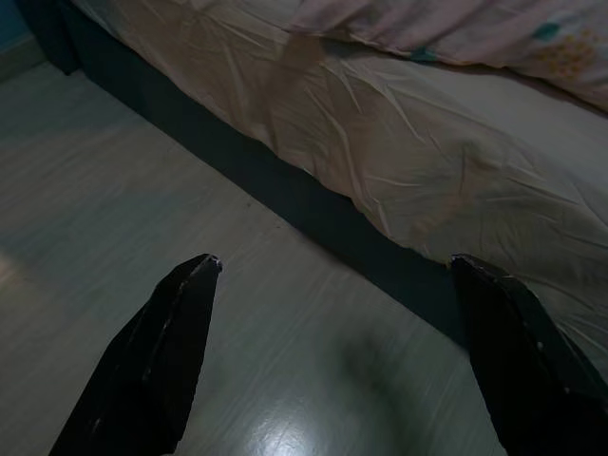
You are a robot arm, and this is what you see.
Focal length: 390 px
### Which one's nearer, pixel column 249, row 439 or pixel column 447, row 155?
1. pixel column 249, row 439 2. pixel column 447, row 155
2

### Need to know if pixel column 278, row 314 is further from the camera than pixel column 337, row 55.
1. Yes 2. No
1

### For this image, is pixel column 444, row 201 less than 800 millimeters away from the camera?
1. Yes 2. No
1

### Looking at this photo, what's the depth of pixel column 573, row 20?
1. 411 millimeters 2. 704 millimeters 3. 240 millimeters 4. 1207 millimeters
1

